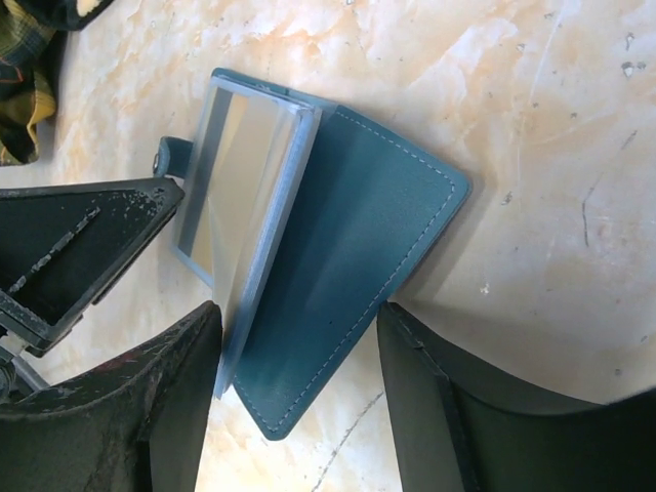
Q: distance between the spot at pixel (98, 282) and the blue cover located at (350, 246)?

10.8 cm

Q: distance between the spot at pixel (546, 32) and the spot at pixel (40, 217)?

19.3 cm

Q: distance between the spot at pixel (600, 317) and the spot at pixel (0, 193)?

21.1 cm

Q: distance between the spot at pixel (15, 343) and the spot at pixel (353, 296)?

13.4 cm

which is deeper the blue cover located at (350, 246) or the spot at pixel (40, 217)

The spot at pixel (40, 217)

